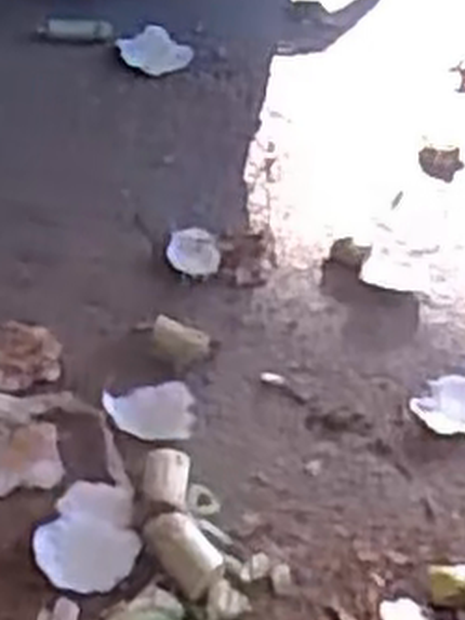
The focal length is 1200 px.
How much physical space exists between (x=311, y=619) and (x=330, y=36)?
0.48 m

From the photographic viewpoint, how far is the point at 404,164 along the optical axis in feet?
2.56

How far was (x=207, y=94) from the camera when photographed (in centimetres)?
82.5

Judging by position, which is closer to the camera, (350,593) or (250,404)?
(350,593)

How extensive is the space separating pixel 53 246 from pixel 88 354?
8.1cm

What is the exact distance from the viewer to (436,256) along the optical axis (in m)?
0.73

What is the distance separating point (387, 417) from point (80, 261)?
0.19m

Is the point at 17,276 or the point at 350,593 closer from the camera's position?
the point at 350,593

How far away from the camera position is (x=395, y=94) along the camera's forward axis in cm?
83.6

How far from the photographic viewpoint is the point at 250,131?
0.80 metres

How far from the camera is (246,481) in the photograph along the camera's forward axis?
22.97 inches

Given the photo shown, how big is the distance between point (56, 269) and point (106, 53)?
0.749 feet

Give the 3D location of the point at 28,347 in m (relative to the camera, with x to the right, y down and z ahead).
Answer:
(-0.104, 0.019, 0.614)

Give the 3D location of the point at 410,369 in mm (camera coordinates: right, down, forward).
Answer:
(94, 31, 656)

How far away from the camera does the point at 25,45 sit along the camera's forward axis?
813 mm

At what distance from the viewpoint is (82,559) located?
1.741 feet

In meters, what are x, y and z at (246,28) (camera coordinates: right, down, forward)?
(0.011, -0.212, 0.889)

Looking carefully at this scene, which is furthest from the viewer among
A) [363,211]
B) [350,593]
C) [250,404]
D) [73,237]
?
[363,211]

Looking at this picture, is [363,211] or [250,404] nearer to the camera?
[250,404]

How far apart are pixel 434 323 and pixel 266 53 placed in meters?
0.28

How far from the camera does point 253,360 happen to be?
638mm

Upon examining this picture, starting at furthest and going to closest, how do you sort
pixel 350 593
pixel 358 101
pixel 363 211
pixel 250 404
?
pixel 358 101 > pixel 363 211 > pixel 250 404 > pixel 350 593

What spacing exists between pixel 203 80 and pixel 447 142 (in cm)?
17.4
